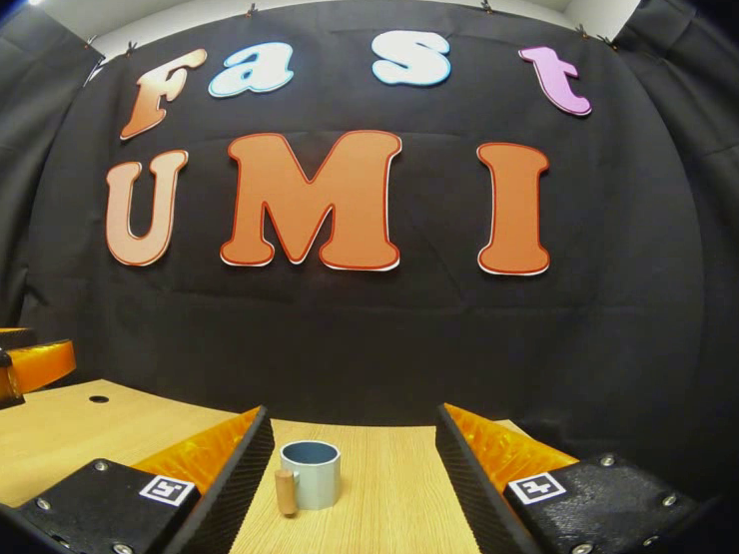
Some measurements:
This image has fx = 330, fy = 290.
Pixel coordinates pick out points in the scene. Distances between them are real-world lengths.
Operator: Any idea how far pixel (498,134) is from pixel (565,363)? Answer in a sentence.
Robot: It comes to 54.3 centimeters.
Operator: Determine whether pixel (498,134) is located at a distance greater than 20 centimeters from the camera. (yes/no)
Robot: Yes
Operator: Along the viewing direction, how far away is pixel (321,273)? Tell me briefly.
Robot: Approximately 57.0 centimeters.
